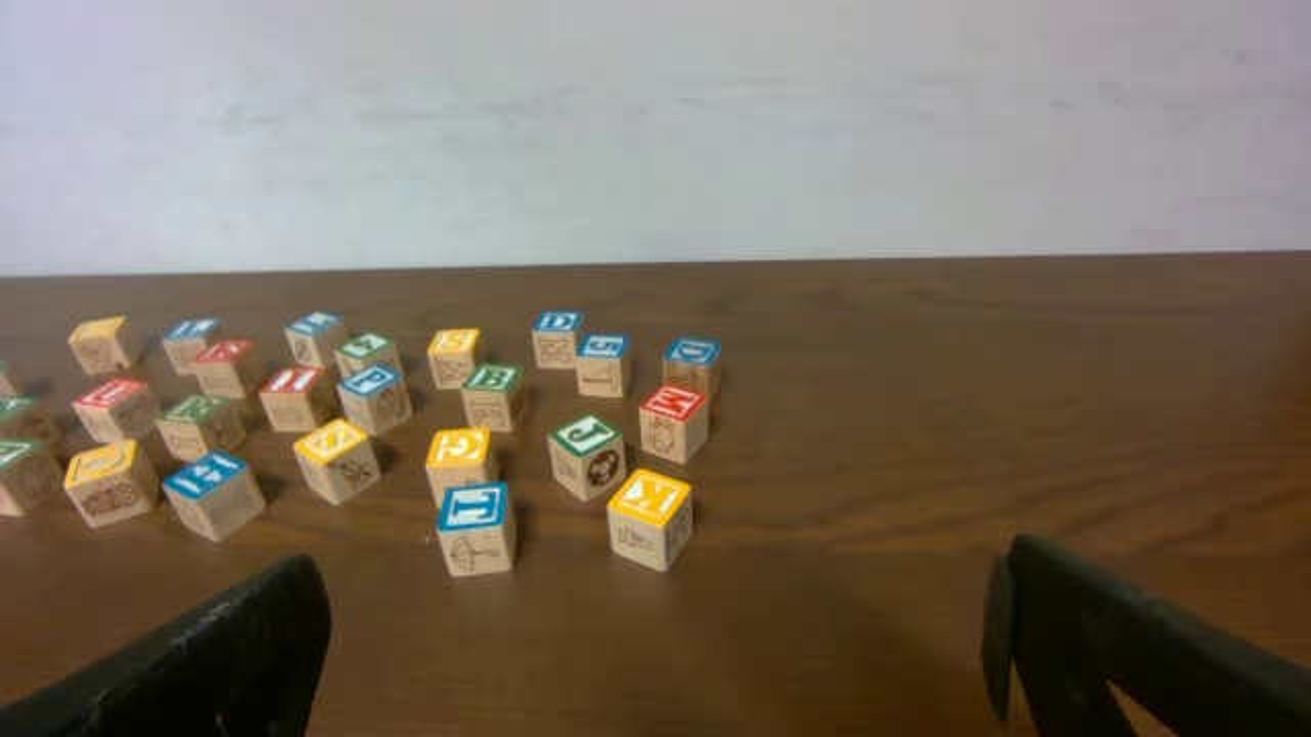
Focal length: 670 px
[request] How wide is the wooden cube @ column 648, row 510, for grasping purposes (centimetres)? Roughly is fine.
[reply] It's about 4 cm across.
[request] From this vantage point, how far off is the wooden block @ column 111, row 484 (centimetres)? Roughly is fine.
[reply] Depth: 34 cm.
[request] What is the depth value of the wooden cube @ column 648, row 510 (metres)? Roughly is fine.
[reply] I'd estimate 0.30 m.
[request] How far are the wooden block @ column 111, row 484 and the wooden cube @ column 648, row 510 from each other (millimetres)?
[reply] It comes to 284 mm.
